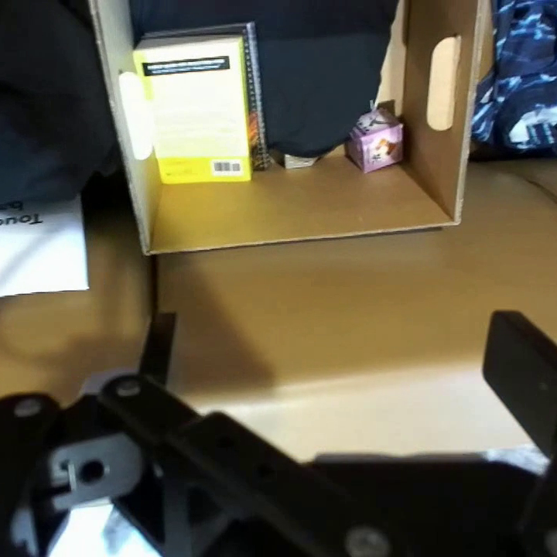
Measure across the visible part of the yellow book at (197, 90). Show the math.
Actual span ≈ 20.9 cm
Opposite edges: (192, 31), (206, 181)
Span in pixels = √((206 - 192)² + (181 - 31)²) = 151 px
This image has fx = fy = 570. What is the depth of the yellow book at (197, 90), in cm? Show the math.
Distance = focal length × actual span / span in pixels = 570 × 20.9 / 151 = 78.9 cm
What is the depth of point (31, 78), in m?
0.677
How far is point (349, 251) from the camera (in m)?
0.740
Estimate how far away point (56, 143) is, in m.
0.687
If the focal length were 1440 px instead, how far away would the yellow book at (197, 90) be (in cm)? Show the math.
Distance = focal length × actual span / span in pixels = 1440 × 20.9 / 151 = 199.3 cm
